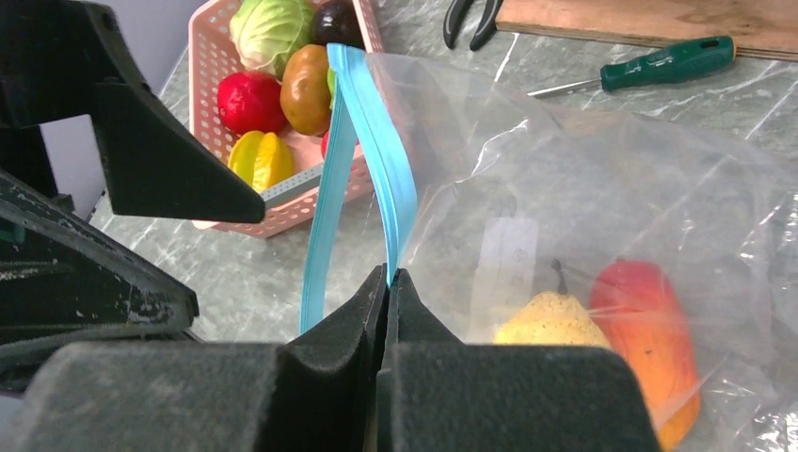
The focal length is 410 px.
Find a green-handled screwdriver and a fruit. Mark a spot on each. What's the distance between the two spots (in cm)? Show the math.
Green-handled screwdriver: at (685, 61), depth ≈ 29.8 cm
Fruit: at (247, 96), depth ≈ 42.5 cm
Difference in the image plane ≈ 37.2 cm
Depth difference = 42.5 - 29.8 = 12.7 cm
Total distance = sqrt(difference in the image plane^2 + depth difference^2) = sqrt(37.2^2 + 12.7^2) = 39.3 cm
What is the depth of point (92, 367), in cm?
3.2
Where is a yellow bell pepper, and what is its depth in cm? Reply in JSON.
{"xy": [262, 159], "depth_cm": 41.3}
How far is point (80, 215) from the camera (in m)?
0.614
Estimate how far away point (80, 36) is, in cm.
17.7
